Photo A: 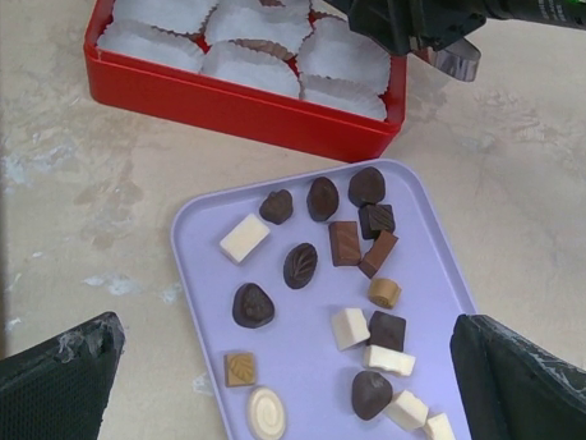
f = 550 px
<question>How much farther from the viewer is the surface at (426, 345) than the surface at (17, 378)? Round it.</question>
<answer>33 cm</answer>
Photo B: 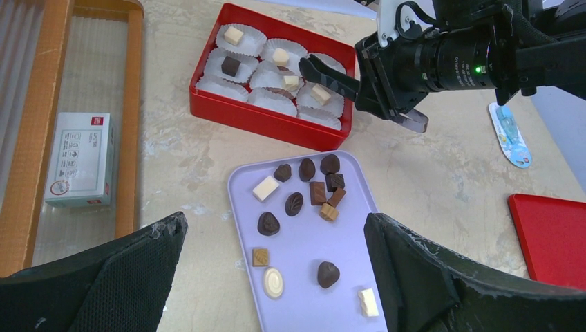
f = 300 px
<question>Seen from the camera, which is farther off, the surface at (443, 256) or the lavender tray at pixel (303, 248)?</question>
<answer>the lavender tray at pixel (303, 248)</answer>
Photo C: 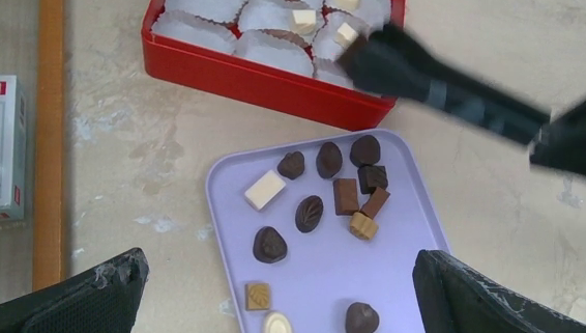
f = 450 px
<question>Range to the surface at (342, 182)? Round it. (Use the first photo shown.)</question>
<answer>47 cm</answer>
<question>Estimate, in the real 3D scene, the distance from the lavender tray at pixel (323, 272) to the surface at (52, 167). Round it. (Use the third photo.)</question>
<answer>25 cm</answer>
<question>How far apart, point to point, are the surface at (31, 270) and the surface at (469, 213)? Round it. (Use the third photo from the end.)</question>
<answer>36 cm</answer>
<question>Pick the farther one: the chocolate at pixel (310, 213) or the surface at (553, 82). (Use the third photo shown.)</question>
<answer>the surface at (553, 82)</answer>
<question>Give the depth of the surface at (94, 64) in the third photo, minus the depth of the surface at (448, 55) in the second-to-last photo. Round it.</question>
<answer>17 cm</answer>
